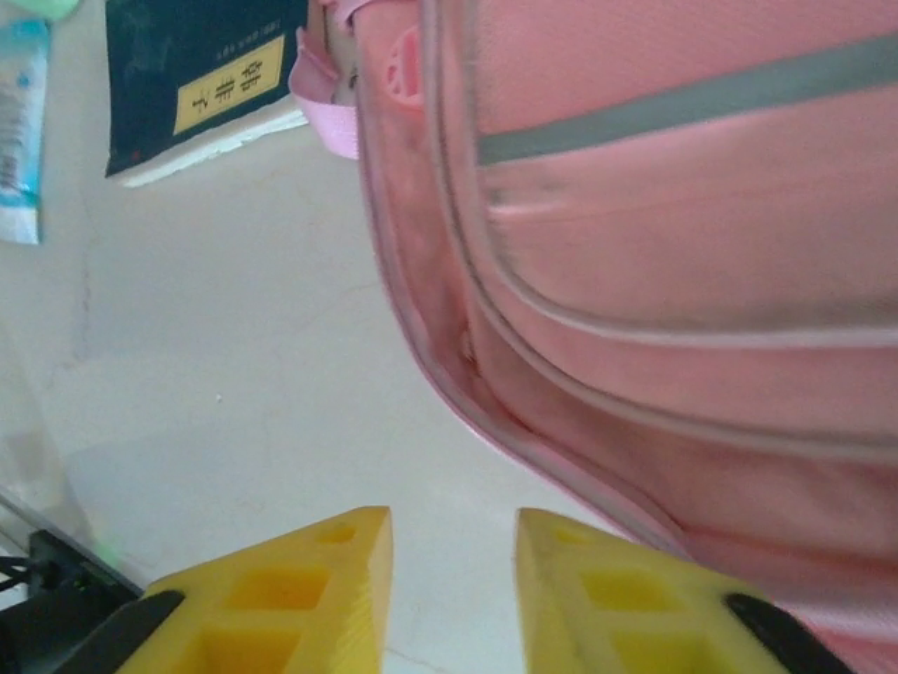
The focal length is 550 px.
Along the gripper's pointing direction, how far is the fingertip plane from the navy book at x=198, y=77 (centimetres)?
about 28.3 centimetres
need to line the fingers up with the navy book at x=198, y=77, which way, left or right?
left
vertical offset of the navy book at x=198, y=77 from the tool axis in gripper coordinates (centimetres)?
up 6.5 centimetres
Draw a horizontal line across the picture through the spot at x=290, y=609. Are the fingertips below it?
no
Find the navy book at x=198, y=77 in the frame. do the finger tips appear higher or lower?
lower
